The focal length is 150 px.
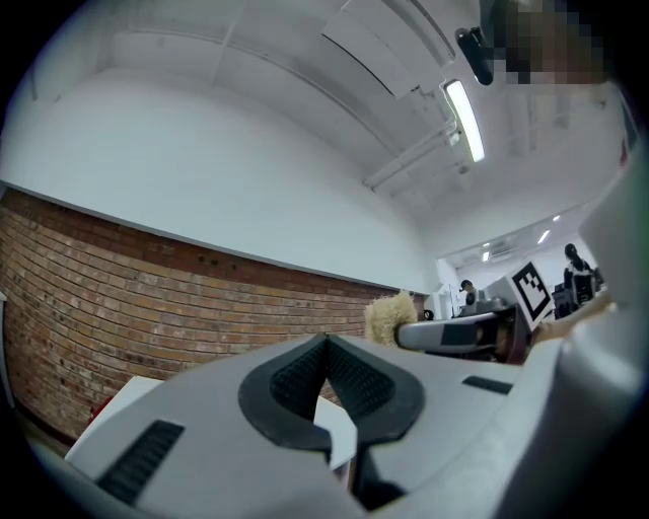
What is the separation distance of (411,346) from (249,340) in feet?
3.071

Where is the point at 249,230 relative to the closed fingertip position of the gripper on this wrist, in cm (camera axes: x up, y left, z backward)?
(22.6, 44.1, -73.5)

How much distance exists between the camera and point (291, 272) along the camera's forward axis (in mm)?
1101

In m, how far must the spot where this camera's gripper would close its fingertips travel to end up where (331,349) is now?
0.016

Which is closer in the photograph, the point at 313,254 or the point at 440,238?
the point at 313,254

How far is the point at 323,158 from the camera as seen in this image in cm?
156.2

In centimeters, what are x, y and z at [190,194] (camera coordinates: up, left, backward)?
(37.0, 74.7, -66.0)

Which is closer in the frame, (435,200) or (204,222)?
(204,222)

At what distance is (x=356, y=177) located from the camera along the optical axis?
1897mm

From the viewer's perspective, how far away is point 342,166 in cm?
175.7

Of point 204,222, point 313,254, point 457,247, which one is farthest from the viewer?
point 457,247

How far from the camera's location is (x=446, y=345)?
0.325 feet

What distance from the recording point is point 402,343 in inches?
4.78

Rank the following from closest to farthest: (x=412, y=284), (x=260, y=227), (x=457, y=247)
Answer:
(x=260, y=227)
(x=412, y=284)
(x=457, y=247)

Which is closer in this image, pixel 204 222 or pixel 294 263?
pixel 204 222

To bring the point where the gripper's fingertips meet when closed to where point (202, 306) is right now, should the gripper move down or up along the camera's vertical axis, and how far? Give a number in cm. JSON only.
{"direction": "down", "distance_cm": 20.3}

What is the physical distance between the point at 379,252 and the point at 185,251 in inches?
68.48

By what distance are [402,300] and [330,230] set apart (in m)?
1.168

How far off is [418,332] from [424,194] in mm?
3295

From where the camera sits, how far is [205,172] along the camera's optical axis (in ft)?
2.410

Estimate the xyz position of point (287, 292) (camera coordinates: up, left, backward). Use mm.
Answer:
(-227, 250, -1038)

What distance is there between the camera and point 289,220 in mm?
1045

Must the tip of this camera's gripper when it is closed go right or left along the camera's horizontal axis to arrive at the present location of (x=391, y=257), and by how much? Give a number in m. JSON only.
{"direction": "right", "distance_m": 0.862}

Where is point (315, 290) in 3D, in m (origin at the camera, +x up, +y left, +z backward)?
(-0.241, 0.060, -1.190)

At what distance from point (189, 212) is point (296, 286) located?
2.693 feet

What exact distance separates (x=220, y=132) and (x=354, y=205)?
56.70 inches

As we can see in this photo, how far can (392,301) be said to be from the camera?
14.4 cm
